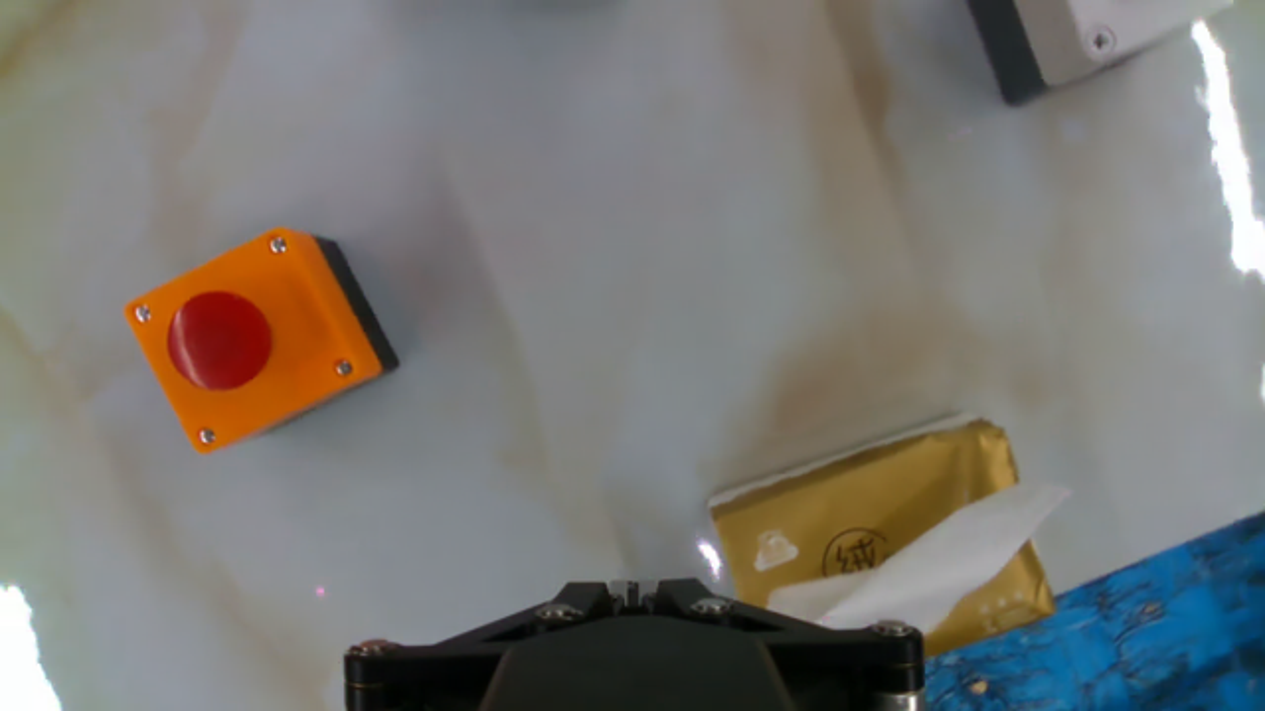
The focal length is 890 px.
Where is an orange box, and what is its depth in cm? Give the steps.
Pixel: (261, 338)
Edge pixels: (162, 385), (358, 286)
Size in the image = √((358 - 162)² + (385 - 286)²) = 220 px
Physical size ≈ 9.5 cm
Distance = focal length × physical size / size in the image = 890 × 9.5 / 220 = 38.4 cm
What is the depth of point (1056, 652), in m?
0.449
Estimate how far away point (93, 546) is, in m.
0.449
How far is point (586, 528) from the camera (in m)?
0.450
